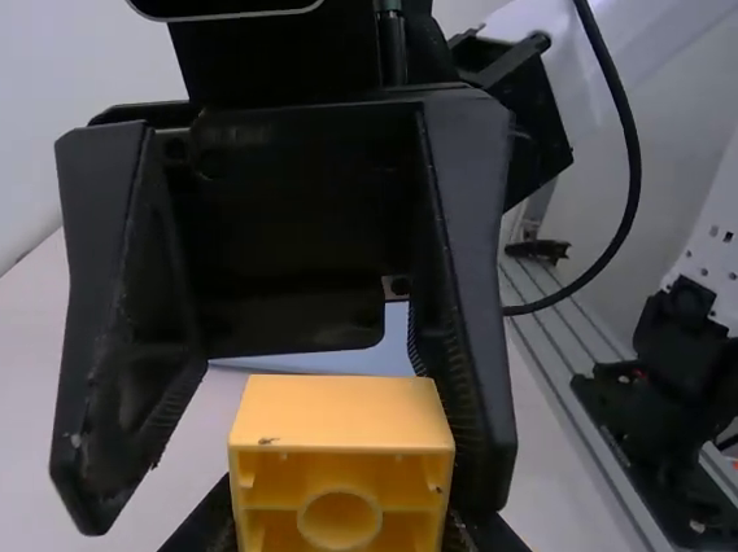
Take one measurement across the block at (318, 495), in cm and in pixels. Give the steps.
Real size ~ 3.1 cm
Endpoints: (231, 495), (449, 495)
Apparent size = 449 - 231 = 218 px
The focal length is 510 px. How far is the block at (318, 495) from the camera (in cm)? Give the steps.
Distance = focal length * real size / apparent size = 510 * 3.1 / 218 = 7.3 cm
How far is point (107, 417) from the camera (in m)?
0.076
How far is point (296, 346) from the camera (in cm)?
14.6
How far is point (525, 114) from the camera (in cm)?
21.1
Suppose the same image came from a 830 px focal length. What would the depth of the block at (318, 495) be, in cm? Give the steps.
Distance = focal length * real size / apparent size = 830 * 3.1 / 218 = 11.8 cm
